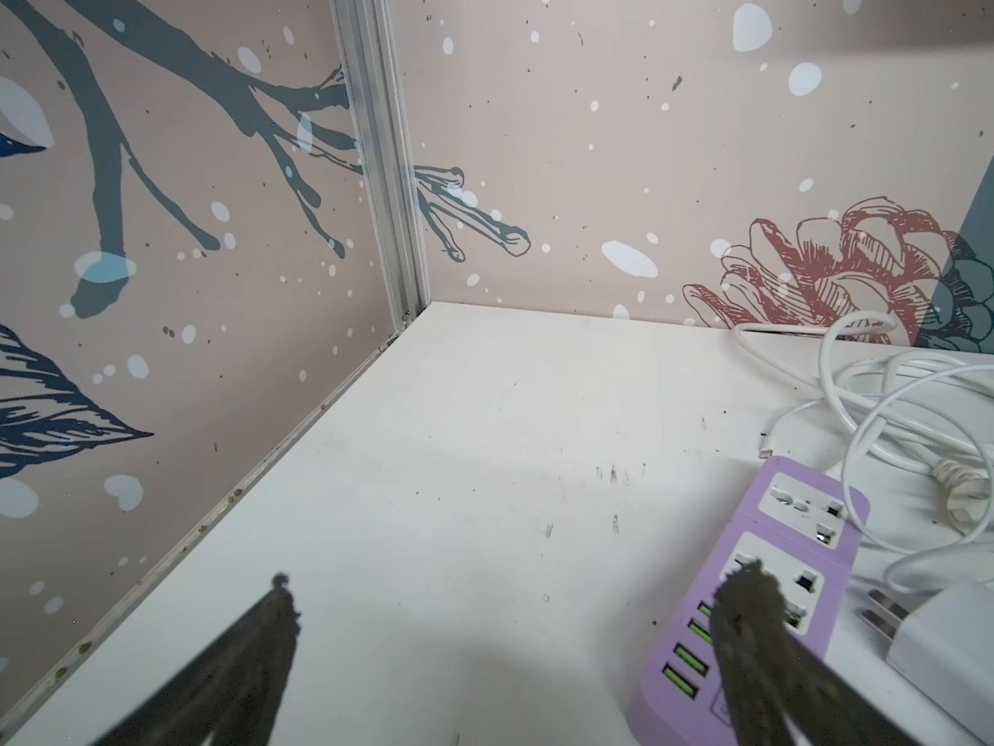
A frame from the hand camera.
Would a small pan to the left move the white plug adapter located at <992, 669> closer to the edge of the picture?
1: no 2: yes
2
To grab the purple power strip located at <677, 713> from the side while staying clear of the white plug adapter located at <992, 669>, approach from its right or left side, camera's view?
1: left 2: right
1
